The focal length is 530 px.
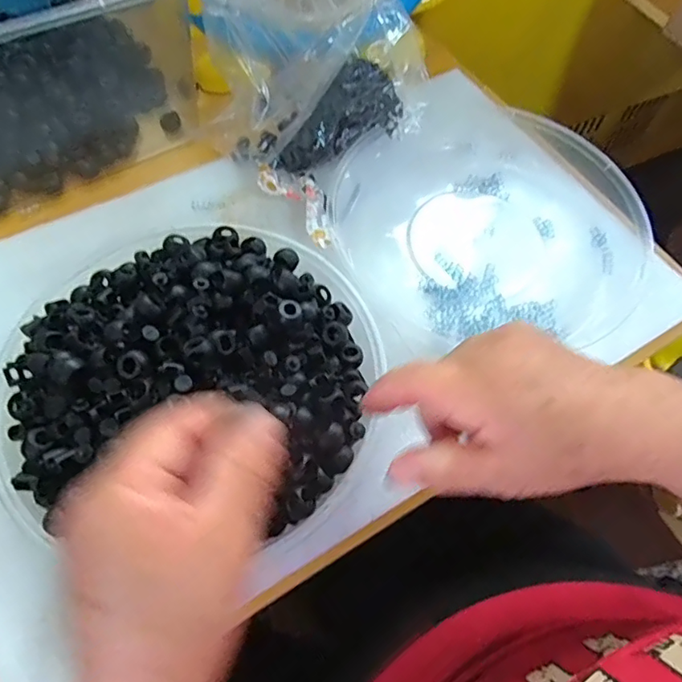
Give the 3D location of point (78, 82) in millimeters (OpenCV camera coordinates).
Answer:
(-247, -244, 498)

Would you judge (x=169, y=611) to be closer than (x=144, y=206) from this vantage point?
Yes

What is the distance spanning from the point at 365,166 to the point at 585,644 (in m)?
0.36

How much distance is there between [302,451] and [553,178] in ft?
1.11

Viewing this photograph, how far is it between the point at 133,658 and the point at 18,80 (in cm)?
53.3

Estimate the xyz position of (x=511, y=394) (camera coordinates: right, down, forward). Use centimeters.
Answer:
(6.8, 2.1, 20.9)

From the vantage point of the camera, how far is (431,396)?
224 mm

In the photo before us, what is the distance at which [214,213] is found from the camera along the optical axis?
0.43 m

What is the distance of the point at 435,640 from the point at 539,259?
279 millimetres

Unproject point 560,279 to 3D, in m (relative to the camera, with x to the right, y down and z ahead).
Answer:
(0.170, -0.048, 0.403)

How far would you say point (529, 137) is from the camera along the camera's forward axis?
48.2 cm

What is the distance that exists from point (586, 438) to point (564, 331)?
19.1 cm

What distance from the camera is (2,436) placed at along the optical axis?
30.3 centimetres

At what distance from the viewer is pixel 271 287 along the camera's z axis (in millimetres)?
334

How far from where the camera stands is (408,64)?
1.450 feet

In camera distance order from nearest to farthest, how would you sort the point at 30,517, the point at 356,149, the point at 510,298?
the point at 30,517 → the point at 510,298 → the point at 356,149

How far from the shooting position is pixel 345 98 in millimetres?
420

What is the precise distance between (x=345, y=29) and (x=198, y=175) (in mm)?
177

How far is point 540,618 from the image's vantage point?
11.83 inches

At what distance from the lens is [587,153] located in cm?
42.8

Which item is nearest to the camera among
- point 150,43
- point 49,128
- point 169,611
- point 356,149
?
point 169,611

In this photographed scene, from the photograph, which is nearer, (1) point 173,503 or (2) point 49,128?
(1) point 173,503

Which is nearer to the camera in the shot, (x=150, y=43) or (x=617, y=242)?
(x=617, y=242)
